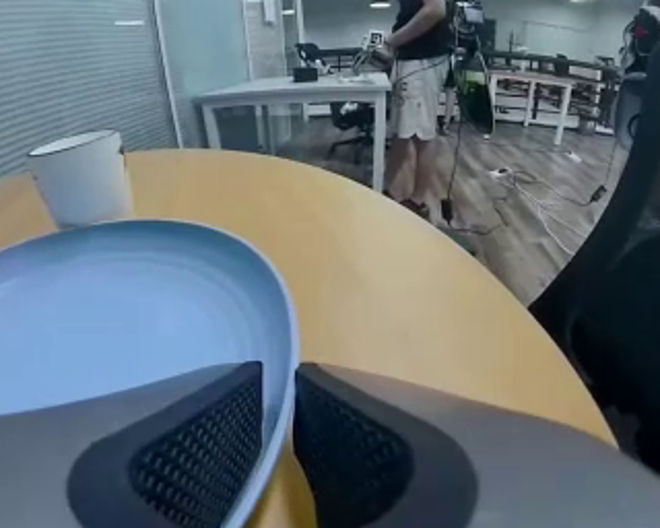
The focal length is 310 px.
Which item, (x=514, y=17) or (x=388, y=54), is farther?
(x=514, y=17)

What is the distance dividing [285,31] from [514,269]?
130.40 inches

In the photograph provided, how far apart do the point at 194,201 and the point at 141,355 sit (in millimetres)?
213

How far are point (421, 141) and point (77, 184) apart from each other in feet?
5.493

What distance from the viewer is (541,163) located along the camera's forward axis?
2681 millimetres

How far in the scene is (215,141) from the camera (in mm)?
1607

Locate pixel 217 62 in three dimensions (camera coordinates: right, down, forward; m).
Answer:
(-0.681, -1.245, 1.597)

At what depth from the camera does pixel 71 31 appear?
2.044 ft

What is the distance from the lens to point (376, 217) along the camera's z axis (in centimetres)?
27.7

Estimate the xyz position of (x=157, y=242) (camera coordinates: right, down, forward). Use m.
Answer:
(-0.104, -0.011, 0.171)

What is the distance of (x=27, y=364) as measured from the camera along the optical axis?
0.127m

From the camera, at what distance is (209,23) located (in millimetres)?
1414

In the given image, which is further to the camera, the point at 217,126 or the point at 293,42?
the point at 293,42

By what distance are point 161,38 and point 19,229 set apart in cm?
132.7

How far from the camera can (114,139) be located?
190 mm

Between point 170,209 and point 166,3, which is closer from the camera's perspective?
point 170,209

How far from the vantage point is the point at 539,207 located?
199.1cm
